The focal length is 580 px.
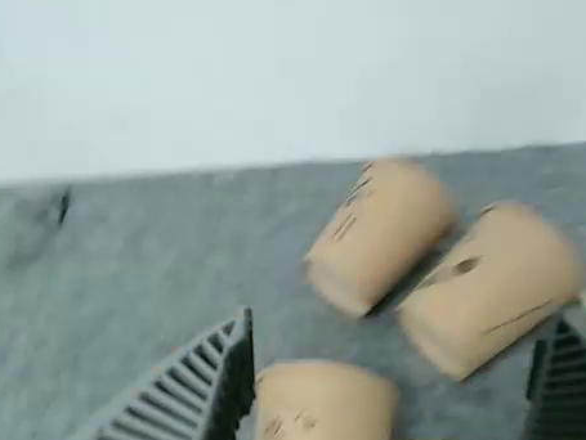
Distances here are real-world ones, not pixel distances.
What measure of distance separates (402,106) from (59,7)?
28.9 centimetres

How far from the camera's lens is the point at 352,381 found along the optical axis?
0.262 m

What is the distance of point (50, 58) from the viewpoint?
1.636 feet

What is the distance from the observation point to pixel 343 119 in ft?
1.632

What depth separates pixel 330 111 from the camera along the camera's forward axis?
1.625 feet

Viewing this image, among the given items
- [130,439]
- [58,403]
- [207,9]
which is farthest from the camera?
[207,9]

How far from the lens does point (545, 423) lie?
0.288 ft

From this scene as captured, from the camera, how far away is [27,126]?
0.523 meters

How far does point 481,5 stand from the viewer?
41.6 centimetres

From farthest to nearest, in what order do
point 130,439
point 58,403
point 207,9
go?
point 207,9
point 58,403
point 130,439

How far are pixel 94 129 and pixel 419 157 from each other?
0.281 metres

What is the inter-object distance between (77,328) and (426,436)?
8.10 inches

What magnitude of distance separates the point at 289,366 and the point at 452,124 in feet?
0.991

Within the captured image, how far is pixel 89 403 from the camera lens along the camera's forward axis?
0.316 m

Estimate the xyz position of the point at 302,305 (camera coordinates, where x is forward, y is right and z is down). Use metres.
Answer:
(0.350, 0.005, 0.051)

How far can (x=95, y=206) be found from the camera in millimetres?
416

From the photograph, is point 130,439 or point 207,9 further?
point 207,9

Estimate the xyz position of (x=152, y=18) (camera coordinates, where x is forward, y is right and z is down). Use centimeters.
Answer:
(47.0, -11.2, -16.1)

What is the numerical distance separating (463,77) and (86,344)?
13.11 inches

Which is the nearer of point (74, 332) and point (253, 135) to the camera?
point (74, 332)

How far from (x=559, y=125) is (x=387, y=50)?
0.500ft

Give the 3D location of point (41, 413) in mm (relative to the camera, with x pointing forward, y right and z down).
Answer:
(315, -133, 103)
